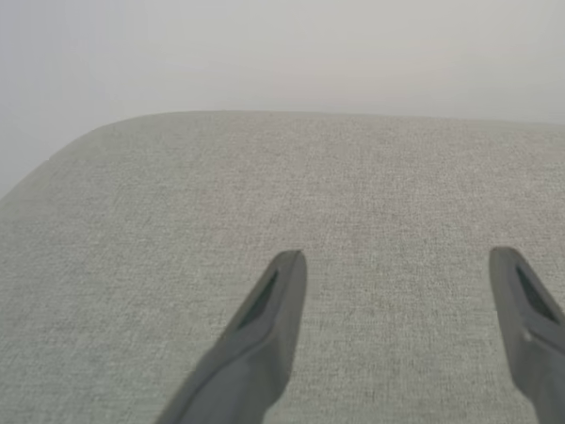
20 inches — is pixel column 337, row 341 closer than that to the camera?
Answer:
yes
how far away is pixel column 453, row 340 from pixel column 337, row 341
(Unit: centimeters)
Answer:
It's about 5.2 centimeters.
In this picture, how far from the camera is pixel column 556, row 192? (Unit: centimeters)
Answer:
Roughly 26.7 centimeters from the viewpoint.
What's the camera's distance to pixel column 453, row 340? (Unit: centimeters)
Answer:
The camera is 19.7 centimeters from pixel column 453, row 340.
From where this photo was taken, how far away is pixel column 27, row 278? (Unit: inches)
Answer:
Close to 11.4 inches.
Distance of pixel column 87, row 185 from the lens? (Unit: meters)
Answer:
Depth: 0.370 meters.
